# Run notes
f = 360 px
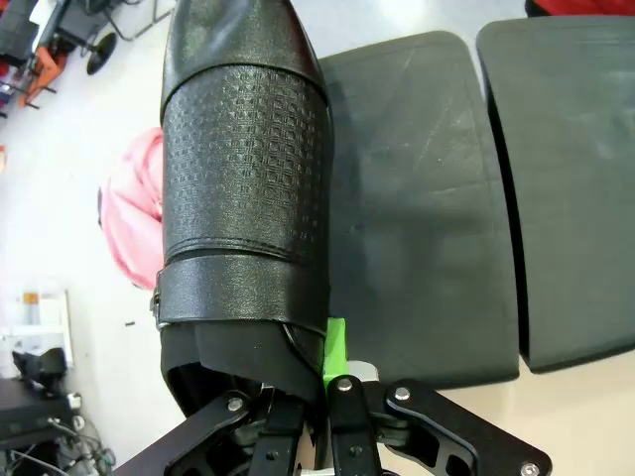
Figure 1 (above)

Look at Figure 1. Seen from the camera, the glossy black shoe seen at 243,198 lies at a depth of 11.1 centimeters.
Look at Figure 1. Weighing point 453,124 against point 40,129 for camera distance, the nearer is point 453,124.
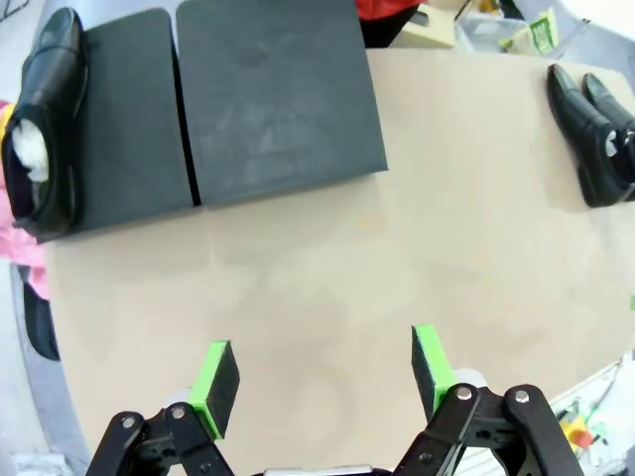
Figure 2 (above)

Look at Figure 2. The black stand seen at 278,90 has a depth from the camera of 37.0 centimeters.
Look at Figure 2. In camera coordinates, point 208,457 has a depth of 7.8 centimeters.
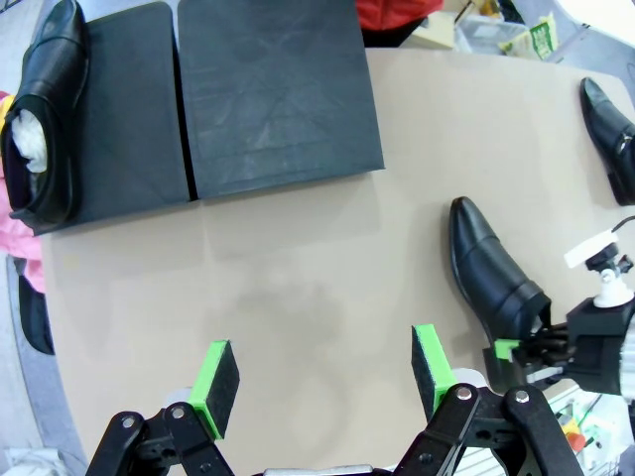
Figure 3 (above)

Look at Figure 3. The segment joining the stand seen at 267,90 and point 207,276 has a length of 22.9 centimeters.
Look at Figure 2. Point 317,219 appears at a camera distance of 44.8 centimeters.
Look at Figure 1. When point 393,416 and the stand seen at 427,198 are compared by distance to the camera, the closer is point 393,416.
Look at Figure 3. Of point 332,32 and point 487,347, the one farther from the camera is point 487,347.
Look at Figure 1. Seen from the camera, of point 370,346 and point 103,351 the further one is point 103,351.
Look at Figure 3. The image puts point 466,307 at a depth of 46.4 centimeters.
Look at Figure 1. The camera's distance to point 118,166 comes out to 61.5 centimeters.
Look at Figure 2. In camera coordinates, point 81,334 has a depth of 39.3 centimeters.
